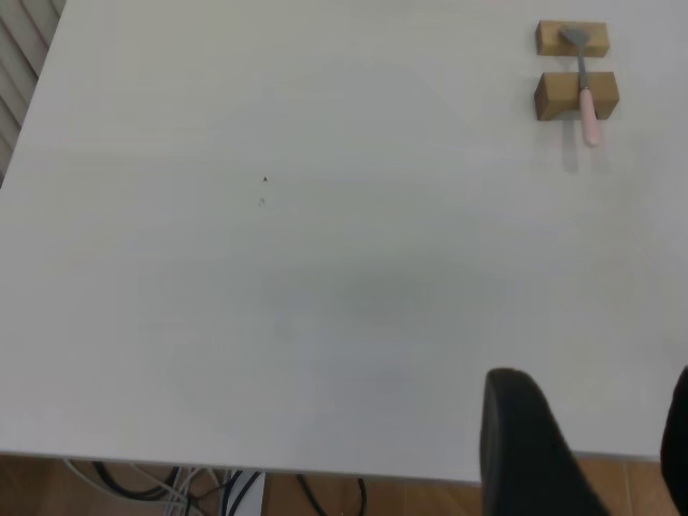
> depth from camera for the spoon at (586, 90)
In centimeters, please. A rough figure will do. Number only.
54
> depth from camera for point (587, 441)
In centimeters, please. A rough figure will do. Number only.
46
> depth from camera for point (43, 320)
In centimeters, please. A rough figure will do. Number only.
51
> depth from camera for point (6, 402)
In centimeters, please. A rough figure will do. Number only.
48
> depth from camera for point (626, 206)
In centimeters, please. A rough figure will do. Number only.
54
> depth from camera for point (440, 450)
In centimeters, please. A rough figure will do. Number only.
46
